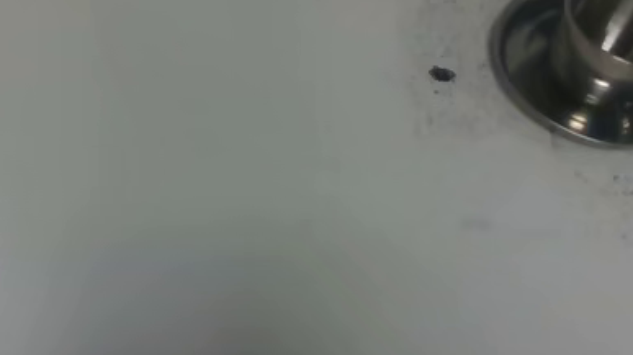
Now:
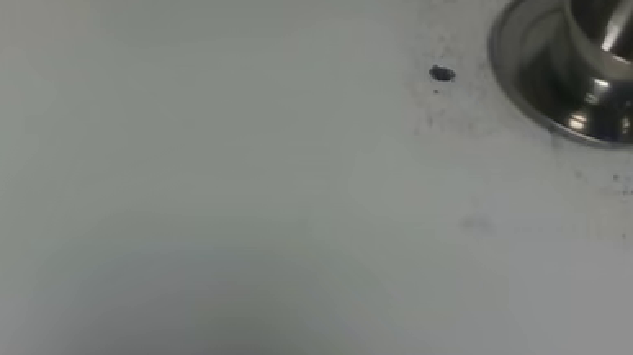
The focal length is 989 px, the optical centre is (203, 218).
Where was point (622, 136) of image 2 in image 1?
[622, 137]
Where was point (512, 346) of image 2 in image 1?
[513, 347]
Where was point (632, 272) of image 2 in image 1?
[632, 273]
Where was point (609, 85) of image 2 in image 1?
[609, 86]
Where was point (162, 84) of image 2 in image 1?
[162, 85]
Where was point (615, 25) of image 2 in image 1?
[615, 26]
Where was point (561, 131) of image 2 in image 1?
[562, 132]
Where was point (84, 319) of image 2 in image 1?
[83, 321]
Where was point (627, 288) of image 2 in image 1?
[627, 289]
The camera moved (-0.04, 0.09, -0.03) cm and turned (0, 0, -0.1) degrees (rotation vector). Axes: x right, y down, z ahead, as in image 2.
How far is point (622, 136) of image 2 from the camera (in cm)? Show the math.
Same point in image 1: (622, 137)
Lens distortion: small
Without the rotation = (622, 137) rotated by (0, 0, 0.1) degrees = (622, 138)
Shift in y = 138 - 136 = 2 px, too small to triangulate
Estimated depth ≈ 41.6 cm
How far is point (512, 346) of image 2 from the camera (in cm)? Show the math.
Same point in image 1: (513, 347)
Lens distortion: small
Without the rotation = (513, 347) rotated by (0, 0, 0.1) degrees = (513, 348)
Shift in y = 348 - 346 = 2 px, too small to triangulate
Estimated depth ≈ 37.0 cm
